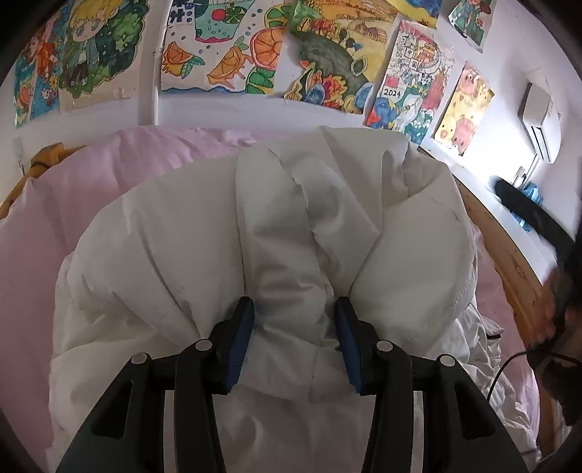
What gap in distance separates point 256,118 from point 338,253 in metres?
0.484

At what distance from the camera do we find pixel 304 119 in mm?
501

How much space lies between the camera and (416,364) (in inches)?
2.47

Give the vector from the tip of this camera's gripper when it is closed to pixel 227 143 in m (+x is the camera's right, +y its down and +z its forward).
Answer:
(-0.124, -0.228, 0.249)

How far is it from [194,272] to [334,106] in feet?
1.813

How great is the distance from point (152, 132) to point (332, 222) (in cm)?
39.6

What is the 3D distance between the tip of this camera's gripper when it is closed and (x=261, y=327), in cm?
3.3

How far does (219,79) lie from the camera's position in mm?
359

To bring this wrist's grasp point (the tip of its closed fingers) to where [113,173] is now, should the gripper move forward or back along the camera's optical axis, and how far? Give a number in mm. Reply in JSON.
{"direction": "forward", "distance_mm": 104}

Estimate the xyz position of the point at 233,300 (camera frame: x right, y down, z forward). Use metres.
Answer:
(-0.029, 0.027, 0.104)

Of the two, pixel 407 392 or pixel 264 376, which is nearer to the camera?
pixel 407 392

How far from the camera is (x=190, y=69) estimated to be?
319mm

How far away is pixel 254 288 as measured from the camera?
0.107 m

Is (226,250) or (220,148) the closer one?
(226,250)

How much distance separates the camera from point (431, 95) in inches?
18.80

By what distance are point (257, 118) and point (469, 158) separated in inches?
36.13

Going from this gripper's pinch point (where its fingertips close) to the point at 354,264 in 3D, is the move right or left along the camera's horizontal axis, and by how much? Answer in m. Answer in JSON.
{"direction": "right", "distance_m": 0.031}

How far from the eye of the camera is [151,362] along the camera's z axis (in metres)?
0.061

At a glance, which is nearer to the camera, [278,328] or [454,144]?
[278,328]

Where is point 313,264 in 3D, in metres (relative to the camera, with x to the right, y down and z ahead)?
(0.010, 0.009, 0.107)

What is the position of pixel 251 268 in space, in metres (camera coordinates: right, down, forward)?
(-0.020, 0.012, 0.107)

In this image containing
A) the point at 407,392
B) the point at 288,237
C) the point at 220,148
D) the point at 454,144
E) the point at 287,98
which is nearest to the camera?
the point at 407,392

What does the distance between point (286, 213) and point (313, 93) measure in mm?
492

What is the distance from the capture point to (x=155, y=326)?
0.319 ft

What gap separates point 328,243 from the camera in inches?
4.20

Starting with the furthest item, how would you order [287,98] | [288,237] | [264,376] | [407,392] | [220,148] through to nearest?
[287,98]
[220,148]
[288,237]
[264,376]
[407,392]

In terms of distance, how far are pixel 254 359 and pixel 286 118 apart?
538 millimetres
